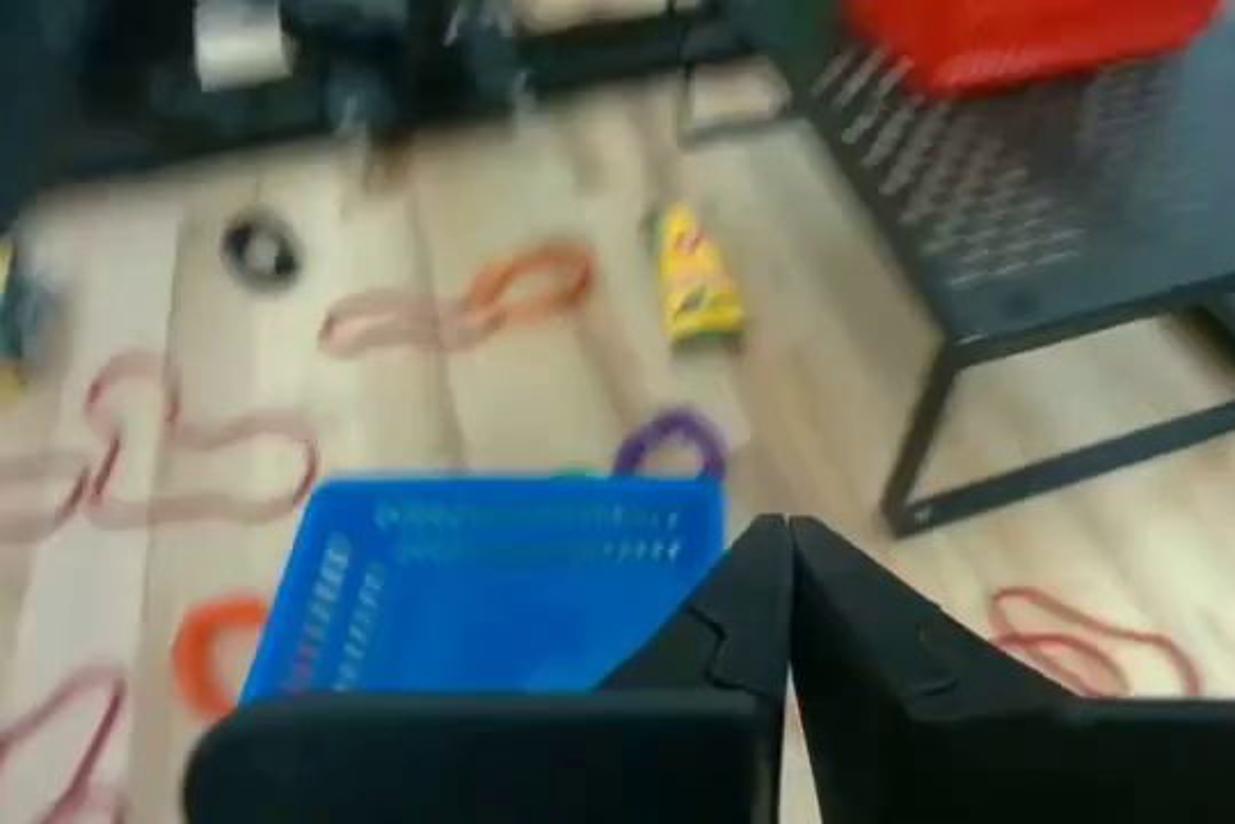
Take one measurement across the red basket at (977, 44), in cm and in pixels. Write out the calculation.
Real span ≈ 12.4 cm
Edges: (883, 46), (1181, 46)
Span in the image = 1181 - 883 = 298 px
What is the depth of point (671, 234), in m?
0.42
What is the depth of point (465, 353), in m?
0.39
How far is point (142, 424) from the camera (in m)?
0.36
